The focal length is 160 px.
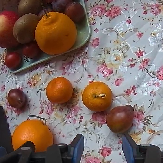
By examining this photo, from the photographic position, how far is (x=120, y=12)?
258 mm

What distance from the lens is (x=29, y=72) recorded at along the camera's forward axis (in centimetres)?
30.3

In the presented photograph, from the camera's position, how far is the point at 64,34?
23.0 centimetres

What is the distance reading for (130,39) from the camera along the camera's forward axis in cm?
24.3

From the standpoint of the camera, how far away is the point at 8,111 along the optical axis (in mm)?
306

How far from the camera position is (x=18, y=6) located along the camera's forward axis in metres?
0.281

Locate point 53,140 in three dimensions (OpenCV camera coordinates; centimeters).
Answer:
(-4.9, 9.6, 25.9)

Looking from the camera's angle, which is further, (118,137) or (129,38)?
(129,38)

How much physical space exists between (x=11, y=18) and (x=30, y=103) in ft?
0.530

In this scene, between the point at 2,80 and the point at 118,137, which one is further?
the point at 2,80

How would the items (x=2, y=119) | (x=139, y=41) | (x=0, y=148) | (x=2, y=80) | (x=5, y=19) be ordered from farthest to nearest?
(x=2, y=80), (x=2, y=119), (x=5, y=19), (x=139, y=41), (x=0, y=148)

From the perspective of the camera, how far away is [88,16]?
27.4 cm

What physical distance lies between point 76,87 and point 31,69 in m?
0.103

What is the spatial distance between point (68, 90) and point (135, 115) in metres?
0.103

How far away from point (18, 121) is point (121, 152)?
7.83 inches

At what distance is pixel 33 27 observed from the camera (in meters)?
0.252

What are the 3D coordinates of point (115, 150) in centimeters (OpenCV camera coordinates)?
(4.8, 10.0, 22.0)
